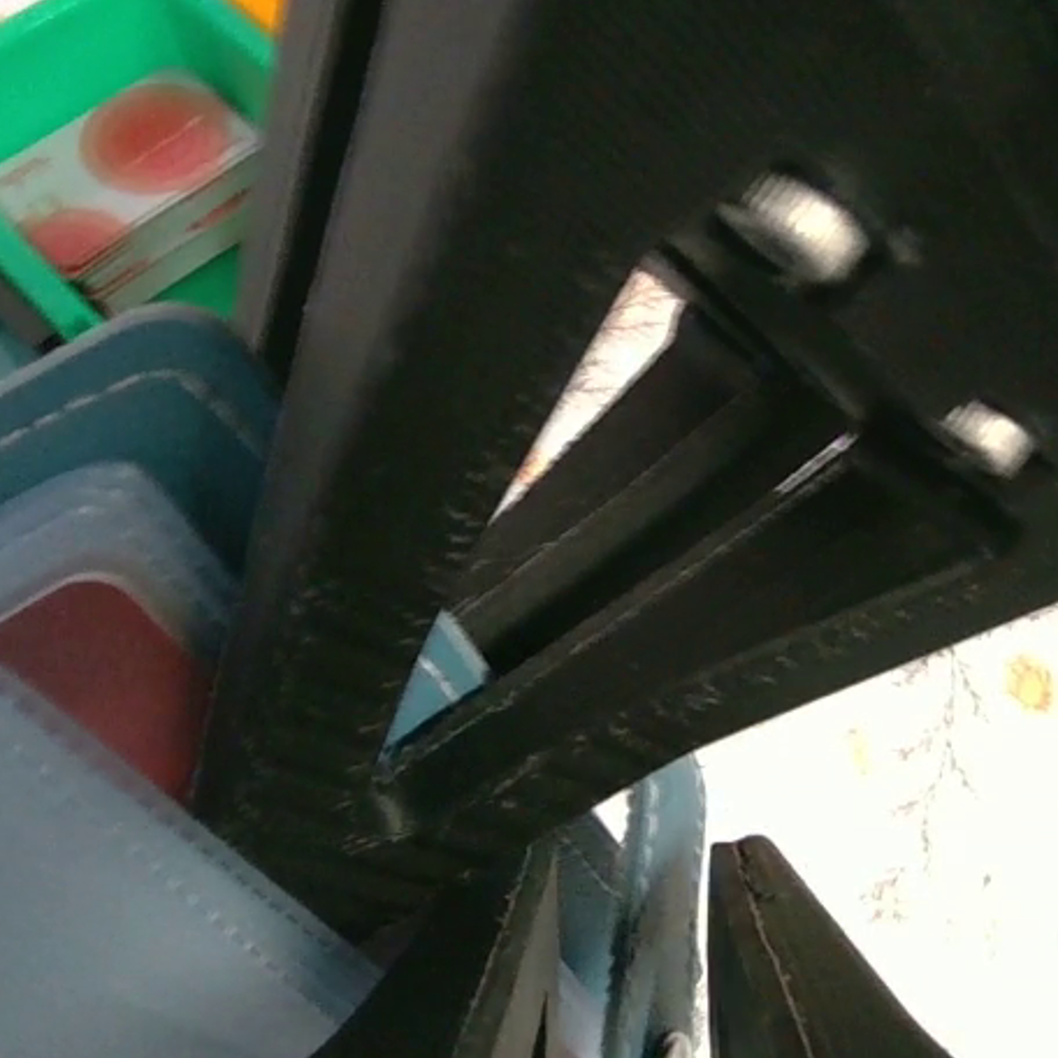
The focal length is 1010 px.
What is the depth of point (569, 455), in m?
0.097
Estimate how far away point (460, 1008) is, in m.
0.061
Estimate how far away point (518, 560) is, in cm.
9.2
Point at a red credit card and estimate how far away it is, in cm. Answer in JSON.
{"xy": [82, 643], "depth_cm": 6.3}
